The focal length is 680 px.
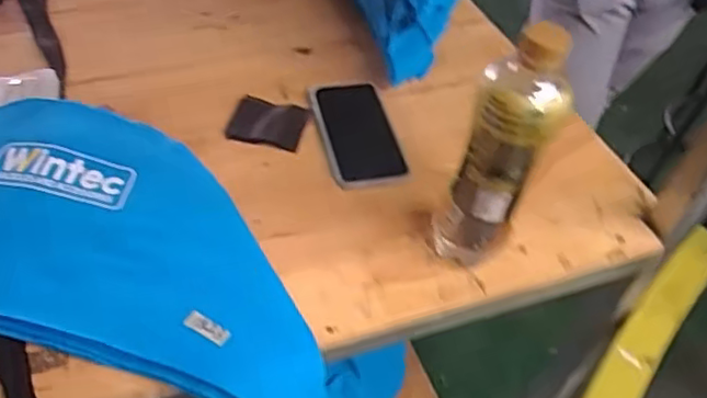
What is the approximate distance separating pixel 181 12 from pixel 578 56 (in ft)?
2.479

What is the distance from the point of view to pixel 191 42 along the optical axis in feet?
2.479

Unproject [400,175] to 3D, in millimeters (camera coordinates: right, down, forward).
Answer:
(42, -22, 652)

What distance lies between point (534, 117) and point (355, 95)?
29.4 cm

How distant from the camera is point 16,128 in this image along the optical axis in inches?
23.46

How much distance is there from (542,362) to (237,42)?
2.974 ft

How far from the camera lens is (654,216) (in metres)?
0.641

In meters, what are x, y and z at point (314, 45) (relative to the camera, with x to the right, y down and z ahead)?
(-0.048, -0.177, 0.778)

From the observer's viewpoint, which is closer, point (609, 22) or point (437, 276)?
point (437, 276)

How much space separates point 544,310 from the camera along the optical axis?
1.366 meters

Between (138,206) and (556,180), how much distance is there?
394 millimetres

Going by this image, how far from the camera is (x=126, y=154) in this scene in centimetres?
59.7

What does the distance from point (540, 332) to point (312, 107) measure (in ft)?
2.783

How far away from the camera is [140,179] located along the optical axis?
0.588m

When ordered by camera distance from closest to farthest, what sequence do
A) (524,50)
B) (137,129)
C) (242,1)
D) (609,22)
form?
1. (524,50)
2. (137,129)
3. (242,1)
4. (609,22)

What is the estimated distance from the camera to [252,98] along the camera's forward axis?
0.707 m

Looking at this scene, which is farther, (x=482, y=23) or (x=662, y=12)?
(x=662, y=12)

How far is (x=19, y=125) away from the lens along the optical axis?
59.8 cm

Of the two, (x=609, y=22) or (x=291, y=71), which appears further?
(x=609, y=22)

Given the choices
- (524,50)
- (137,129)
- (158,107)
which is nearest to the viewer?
(524,50)

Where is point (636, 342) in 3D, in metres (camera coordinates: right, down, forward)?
(0.277, 0.142, 0.703)

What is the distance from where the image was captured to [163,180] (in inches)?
23.12

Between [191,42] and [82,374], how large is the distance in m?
0.410
